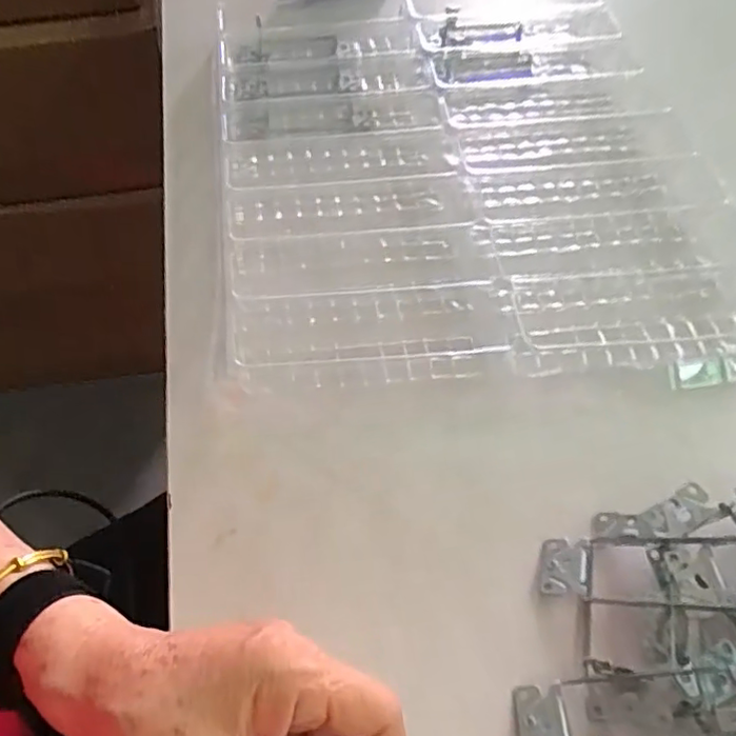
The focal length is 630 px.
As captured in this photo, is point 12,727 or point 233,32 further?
point 233,32

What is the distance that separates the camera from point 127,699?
20.6 cm

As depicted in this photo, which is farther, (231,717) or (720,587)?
(720,587)

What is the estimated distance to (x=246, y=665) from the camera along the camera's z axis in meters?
0.215

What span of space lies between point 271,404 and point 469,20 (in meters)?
0.417

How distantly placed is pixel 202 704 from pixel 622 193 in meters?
0.455

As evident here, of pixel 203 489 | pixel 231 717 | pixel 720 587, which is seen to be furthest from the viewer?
pixel 203 489

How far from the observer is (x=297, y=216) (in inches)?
18.70

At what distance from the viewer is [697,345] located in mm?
401

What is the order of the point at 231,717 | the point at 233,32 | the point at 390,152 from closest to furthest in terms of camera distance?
the point at 231,717
the point at 390,152
the point at 233,32

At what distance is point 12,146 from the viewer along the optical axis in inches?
34.42

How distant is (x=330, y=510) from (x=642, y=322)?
236mm

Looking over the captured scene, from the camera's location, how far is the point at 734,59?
0.995 meters

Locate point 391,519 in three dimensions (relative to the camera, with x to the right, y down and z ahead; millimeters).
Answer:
(11, 83, 337)

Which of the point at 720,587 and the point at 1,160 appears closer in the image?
the point at 720,587

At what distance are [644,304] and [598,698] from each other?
0.255m

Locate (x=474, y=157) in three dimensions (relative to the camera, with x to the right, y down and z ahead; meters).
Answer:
(0.077, -0.158, 0.537)

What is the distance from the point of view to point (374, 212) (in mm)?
494

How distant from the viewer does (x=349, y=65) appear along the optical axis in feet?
1.906

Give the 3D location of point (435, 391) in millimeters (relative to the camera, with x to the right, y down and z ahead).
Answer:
(38, 17, 391)

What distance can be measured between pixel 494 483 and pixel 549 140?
31.0 centimetres

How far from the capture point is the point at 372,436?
368 millimetres

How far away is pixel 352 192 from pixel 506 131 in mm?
137
